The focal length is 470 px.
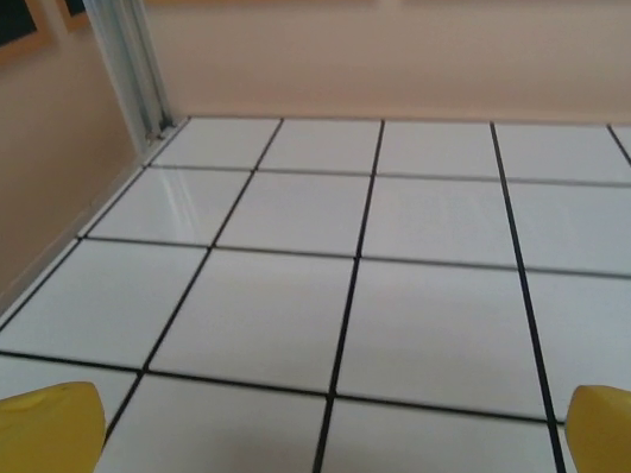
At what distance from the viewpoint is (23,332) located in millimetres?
273

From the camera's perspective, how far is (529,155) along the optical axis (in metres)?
0.381

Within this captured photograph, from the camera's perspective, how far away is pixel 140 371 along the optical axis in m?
0.244

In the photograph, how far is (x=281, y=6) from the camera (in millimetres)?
444

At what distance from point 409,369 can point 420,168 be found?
0.193 meters

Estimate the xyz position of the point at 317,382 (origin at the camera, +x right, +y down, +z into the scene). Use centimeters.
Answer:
(0.1, 7.2, 23.1)

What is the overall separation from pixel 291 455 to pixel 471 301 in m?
0.130

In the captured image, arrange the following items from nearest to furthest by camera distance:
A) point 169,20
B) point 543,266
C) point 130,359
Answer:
point 130,359
point 543,266
point 169,20

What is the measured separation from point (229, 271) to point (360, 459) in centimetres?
14.4

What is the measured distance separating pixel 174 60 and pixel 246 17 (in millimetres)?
97

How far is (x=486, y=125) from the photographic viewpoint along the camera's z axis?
1.404 feet

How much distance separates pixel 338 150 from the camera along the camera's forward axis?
0.412m

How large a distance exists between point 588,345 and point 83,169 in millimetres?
425

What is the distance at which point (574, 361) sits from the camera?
0.745 feet

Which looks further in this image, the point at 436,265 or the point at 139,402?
the point at 436,265

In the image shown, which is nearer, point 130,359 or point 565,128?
point 130,359

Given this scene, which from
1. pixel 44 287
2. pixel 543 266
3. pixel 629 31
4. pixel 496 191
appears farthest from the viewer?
pixel 629 31

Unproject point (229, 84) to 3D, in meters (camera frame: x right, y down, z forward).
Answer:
(-0.091, -0.162, 0.504)

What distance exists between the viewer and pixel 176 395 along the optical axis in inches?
9.11

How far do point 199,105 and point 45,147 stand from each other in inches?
6.99

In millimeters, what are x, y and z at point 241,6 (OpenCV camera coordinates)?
(-71, -221, 452)

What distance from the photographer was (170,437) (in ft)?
0.703
